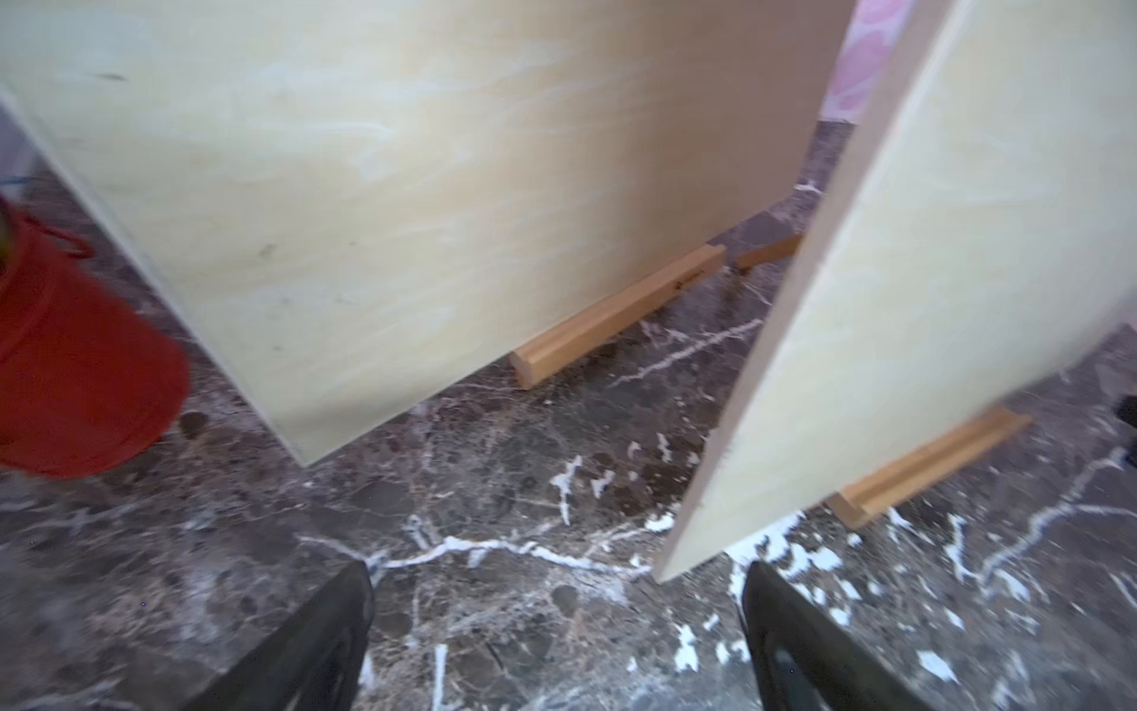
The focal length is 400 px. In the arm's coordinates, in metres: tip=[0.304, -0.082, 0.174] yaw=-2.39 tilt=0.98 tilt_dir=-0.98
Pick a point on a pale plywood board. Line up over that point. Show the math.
Pale plywood board: pixel (385, 181)
Going straight down, the gripper lands at: (492, 582)
Gap right in the picture ≈ -0.065 m
Gap up in the picture ≈ 0.127 m
Picture right, in the arm's axes = (cos(yaw), sin(yaw)) = (cos(-2.39), sin(-2.39)) = (-0.731, -0.683)
Picture up, in the arm's axes = (-sin(yaw), cos(yaw)) = (0.683, -0.731)
Move = gap right × picture right + gap up × picture up = -0.065 × (-0.731, -0.683) + 0.127 × (0.683, -0.731) = (0.134, -0.048) m
Goal = tip + move = (0.304, -0.082) + (0.134, -0.048) = (0.438, -0.130) m
Length of the move = √(0.134² + (-0.048)²) = 0.142 m
Lined up to begin with (within 0.02 m)? 0.142 ≥ 0.02, so no
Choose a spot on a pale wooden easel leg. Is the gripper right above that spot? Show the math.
Pale wooden easel leg: pixel (918, 470)
Going straight down, the gripper lands at: (492, 582)
Gap right in the picture ≈ 0.273 m
Gap up in the picture ≈ 0.061 m
Picture right, in the arm's axes = (cos(yaw), sin(yaw)) = (cos(-2.39), sin(-2.39)) = (-0.731, -0.683)
Picture up, in the arm's axes = (-sin(yaw), cos(yaw)) = (0.683, -0.731)
Move = gap right × picture right + gap up × picture up = 0.273 × (-0.731, -0.683) + 0.061 × (0.683, -0.731) = (-0.158, -0.231) m
Goal = tip + move = (0.304, -0.082) + (-0.158, -0.231) = (0.146, -0.313) m
Length of the move = √((-0.158)² + (-0.231)²) = 0.280 m
Lined up (within 0.02 m)? 0.280 ≥ 0.02, so no
